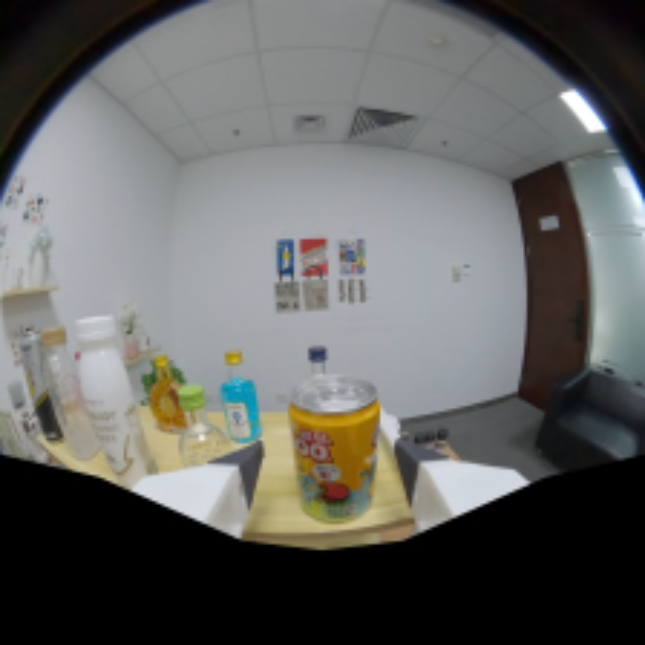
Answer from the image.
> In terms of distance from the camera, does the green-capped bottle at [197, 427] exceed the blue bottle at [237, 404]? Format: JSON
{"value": false}
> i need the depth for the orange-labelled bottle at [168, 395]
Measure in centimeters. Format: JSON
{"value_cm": 24}
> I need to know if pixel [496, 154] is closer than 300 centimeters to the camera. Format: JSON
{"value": true}
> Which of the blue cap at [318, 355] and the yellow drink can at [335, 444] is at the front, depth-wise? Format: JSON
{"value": "yellow drink can"}
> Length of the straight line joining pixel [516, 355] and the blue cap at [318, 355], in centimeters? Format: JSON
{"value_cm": 288}
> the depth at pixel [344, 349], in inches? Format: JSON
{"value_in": 78}
